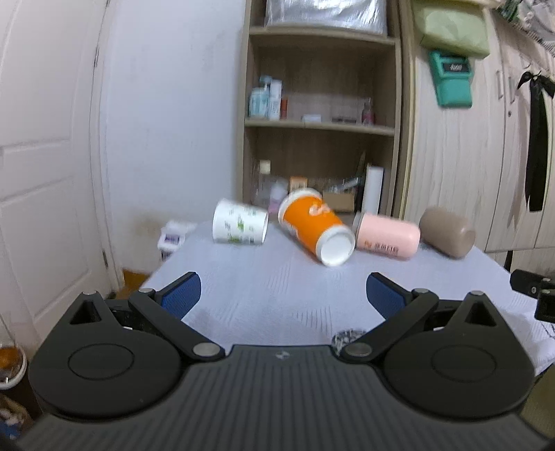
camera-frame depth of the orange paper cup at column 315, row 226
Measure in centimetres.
Around 37.8 centimetres
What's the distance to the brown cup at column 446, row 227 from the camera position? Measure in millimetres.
Around 399 millimetres
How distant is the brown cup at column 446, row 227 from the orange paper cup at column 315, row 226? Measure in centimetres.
Around 25.0 centimetres
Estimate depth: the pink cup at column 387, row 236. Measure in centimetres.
Around 39.0 centimetres
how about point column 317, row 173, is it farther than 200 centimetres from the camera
No
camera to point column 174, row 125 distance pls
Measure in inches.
Around 43.1 inches
